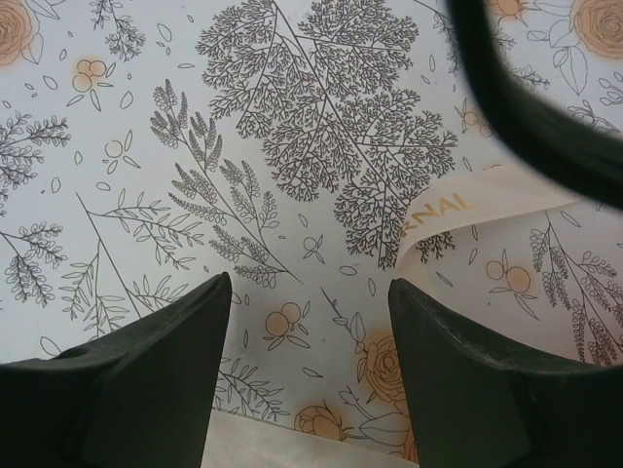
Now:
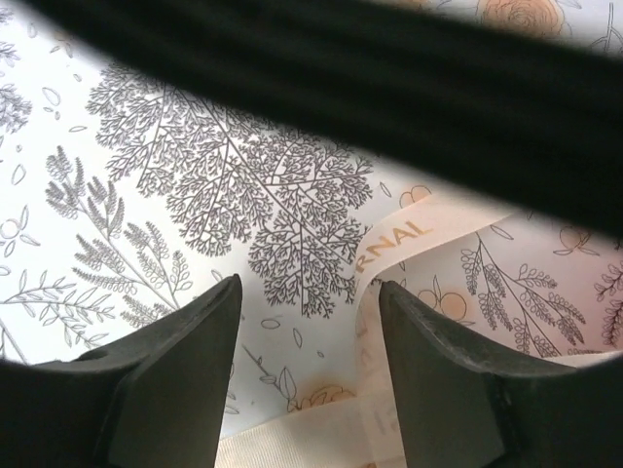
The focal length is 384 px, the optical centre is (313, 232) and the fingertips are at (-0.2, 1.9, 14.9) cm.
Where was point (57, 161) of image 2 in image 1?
[164, 93]
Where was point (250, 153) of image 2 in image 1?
[345, 112]
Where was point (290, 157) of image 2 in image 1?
[382, 121]
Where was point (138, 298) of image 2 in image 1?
[227, 230]
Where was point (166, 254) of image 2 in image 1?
[258, 193]
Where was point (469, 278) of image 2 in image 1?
[536, 256]
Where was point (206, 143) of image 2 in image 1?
[305, 97]
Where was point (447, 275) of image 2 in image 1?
[515, 250]
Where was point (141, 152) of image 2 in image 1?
[243, 96]
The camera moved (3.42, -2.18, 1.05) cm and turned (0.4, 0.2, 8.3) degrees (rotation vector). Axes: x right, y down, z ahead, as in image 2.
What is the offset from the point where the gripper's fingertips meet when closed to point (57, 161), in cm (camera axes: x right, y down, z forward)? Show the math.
Same point in image 1: (164, 93)
Lens distortion: small
With the camera's turn undone = (164, 93) rotated by (-0.4, -0.2, -8.3) degrees = (144, 119)
Shift in x = 144 − 57 = 87 px
Pixels from centre = 144 − 313 = -169 px
Depth = (focal length × move right − pixels from centre × move ahead) / shift = (384 × 3.42 − (-169) × 1.05) / 87 = (1313.28 − (-177.45)) / 87 = 1490.73 / 87 = 17.1 cm
Right of the camera = (x − centre x) × depth / focal length = (57 − 313) × 17.1 / 384 = -11.4 cm
Down from the camera = (y − centre y) × depth / focal length = (161 − 232) × 17.1 / 384 = -3.2 cm
Offset = (right, down, depth) − fingertips = (-11.4, -3.2, 17.1) − (-0.2, 1.9, 14.9) = (-11.2, -5.1, 2.2) cm
Is that point where the fingertips would close? no
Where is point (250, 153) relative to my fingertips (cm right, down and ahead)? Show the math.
Same point in image 1: (345, 112)
Lens distortion: small
With the camera's turn undone = (345, 112) rotated by (-0.4, -0.2, -8.3) degrees = (326, 112)
Shift in x = 326 − 250 = 76 px
Pixels from centre = 326 − 313 = 13 px
Depth = (focal length × move right − pixels from centre × move ahead) / shift = (384 × 3.42 − 13 × 1.05) / 76 = (1313.28 − 13.65) / 76 = 1299.63 / 76 = 17.1 cm
Right of the camera = (x − centre x) × depth / focal length = (250 − 313) × 17.1 / 384 = -2.8 cm
Down from the camera = (y − centre y) × depth / focal length = (153 − 232) × 17.1 / 384 = -3.5 cm
Offset = (right, down, depth) − fingertips = (-2.8, -3.5, 17.1) − (-0.2, 1.9, 14.9) = (-2.6, -5.4, 2.2) cm
Is that point where the fingertips would close? no
